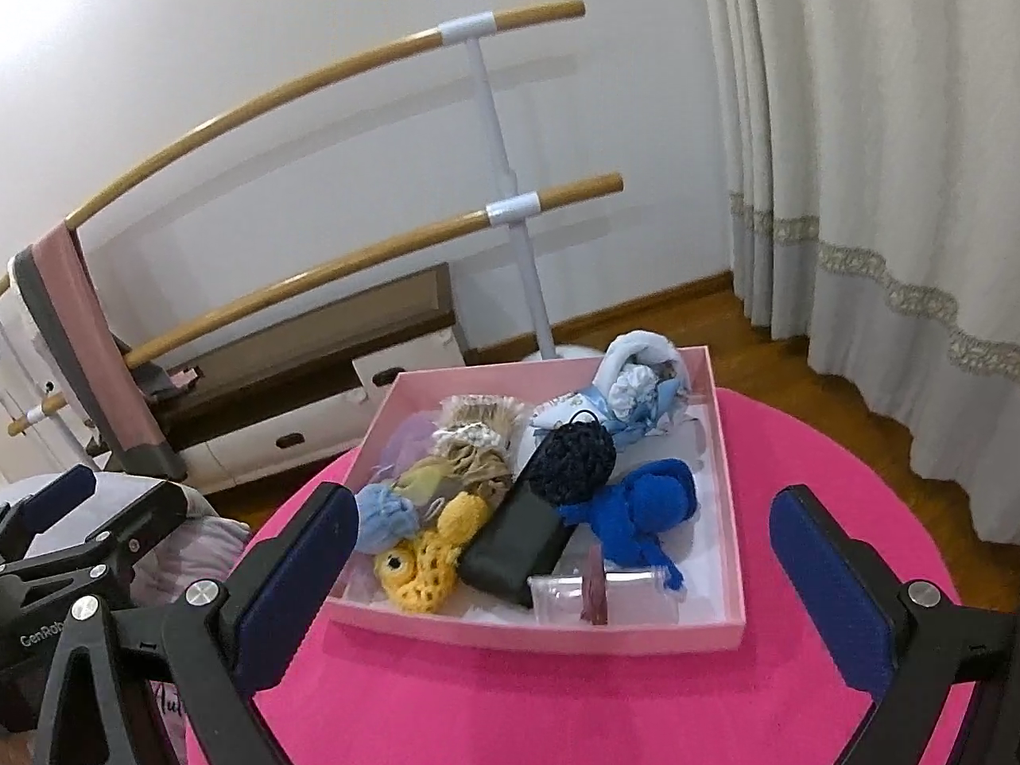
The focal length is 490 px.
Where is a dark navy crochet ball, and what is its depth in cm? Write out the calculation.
Position in the image: (572, 460)
Edges: (547, 503), (600, 423)
Size in pixels = sqrt((600 - 547)**2 + (503 - 423)**2) = 96 px
Real size ~ 6.3 cm
Depth = focal length * real size / size in pixels = 490 * 6.3 / 96 = 32.2 cm
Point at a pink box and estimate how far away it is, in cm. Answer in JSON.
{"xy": [543, 633], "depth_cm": 22.8}
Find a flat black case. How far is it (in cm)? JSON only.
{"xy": [513, 539], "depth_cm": 29.5}
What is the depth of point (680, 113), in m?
1.43
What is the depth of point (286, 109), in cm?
108.3
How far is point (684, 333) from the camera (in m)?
1.66
